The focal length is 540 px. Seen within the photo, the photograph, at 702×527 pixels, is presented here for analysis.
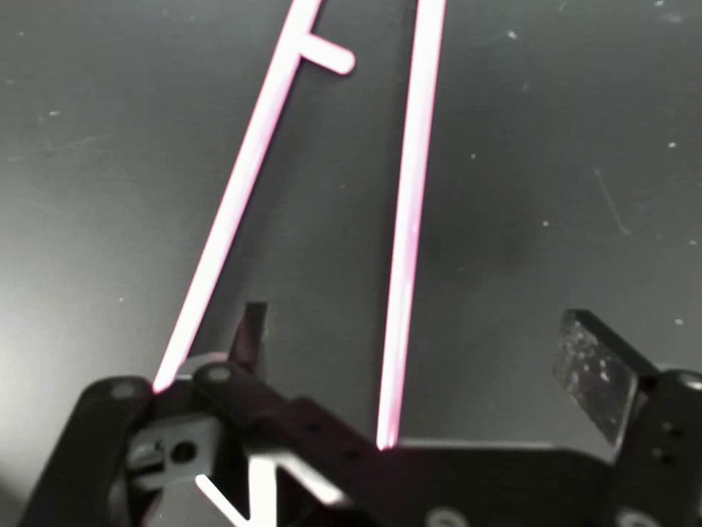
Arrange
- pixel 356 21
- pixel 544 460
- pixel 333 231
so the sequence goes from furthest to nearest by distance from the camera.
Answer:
pixel 333 231
pixel 356 21
pixel 544 460

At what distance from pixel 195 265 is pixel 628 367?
0.420 ft

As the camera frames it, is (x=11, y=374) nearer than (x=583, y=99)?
No

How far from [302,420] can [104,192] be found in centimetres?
11.5

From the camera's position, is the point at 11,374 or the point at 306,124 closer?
the point at 306,124

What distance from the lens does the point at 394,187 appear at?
6.59 inches

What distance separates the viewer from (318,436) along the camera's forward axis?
0.289 feet

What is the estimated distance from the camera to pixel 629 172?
16.6cm

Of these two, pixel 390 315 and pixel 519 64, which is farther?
pixel 390 315

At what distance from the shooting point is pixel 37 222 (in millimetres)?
171

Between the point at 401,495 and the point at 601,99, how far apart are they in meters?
0.133

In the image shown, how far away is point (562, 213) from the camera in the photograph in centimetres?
17.1

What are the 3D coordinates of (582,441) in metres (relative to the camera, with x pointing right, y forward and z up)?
(0.083, 0.200, -0.064)

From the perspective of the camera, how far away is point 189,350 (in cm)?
18.8

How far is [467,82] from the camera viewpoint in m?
0.157

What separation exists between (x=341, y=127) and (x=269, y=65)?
0.028 m

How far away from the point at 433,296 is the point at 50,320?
13.5cm

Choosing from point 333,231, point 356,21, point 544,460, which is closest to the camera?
point 544,460

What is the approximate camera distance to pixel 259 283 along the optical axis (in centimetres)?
17.9

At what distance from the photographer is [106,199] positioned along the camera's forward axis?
169 mm

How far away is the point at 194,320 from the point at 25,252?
6.1 cm

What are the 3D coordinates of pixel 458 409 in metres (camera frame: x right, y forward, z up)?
(0.038, 0.196, -0.053)

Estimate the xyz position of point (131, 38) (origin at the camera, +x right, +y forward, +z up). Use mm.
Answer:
(-64, 152, 65)
